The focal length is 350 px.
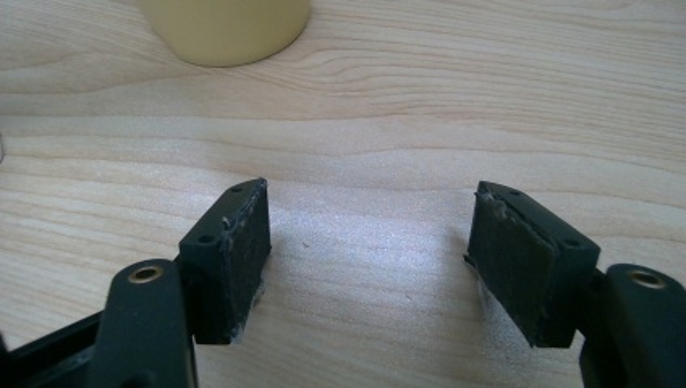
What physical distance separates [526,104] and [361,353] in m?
0.11

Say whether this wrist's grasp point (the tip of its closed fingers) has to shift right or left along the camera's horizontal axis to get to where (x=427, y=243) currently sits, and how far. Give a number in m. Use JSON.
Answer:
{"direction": "right", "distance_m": 0.018}

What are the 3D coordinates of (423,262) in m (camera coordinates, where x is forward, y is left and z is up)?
(0.105, -0.024, -0.020)

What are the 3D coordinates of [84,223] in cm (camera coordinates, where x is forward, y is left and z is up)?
(11.0, 8.1, -0.9)

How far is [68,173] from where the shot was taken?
0.12 meters

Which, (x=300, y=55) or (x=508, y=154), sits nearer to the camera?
(x=508, y=154)

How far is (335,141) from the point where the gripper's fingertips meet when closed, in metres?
0.03

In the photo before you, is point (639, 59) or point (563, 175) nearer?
point (563, 175)

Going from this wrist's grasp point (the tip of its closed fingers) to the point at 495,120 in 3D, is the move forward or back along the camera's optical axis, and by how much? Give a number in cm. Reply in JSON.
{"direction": "forward", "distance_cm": 1.9}

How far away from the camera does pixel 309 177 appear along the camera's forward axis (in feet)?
0.39

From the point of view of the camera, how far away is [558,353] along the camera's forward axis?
0.09 meters

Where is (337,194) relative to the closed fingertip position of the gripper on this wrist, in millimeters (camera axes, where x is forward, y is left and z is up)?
(4, 10, 8)

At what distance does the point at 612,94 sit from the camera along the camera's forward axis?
0.454 feet

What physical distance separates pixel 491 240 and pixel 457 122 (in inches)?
2.36

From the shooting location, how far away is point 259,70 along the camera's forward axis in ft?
0.47

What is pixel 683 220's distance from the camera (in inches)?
4.44

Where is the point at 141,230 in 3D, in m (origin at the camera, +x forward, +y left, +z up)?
(0.109, 0.062, -0.011)

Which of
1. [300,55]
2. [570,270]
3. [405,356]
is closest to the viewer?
[570,270]

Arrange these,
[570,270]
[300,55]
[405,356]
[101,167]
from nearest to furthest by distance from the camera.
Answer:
[570,270] → [405,356] → [101,167] → [300,55]

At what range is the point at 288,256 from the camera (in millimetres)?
106

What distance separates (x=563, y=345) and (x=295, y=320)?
0.208 ft

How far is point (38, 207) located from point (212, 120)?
62mm

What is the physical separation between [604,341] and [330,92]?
11.2 centimetres

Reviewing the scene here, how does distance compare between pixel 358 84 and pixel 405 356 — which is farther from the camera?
pixel 358 84

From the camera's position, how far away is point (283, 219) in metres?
0.11

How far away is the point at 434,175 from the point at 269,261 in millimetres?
61

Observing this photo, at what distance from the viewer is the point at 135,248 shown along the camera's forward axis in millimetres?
106
